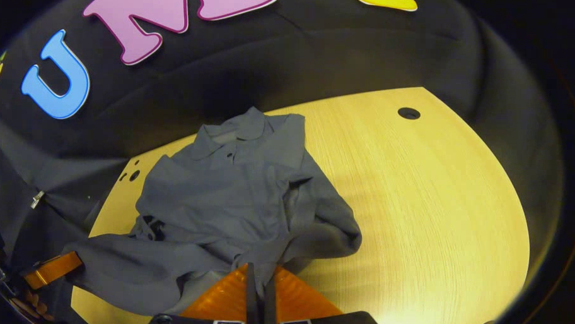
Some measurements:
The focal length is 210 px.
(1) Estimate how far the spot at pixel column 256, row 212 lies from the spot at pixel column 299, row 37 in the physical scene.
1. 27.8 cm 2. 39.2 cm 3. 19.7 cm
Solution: 2
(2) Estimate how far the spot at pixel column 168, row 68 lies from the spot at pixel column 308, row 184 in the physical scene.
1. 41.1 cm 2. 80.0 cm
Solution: 1
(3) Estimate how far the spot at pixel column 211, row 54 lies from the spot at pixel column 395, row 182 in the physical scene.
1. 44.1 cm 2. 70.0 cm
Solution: 1
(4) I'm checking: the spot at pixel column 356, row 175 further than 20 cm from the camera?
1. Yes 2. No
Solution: 1
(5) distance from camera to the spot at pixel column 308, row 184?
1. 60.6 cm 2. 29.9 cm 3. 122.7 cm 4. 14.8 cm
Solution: 2
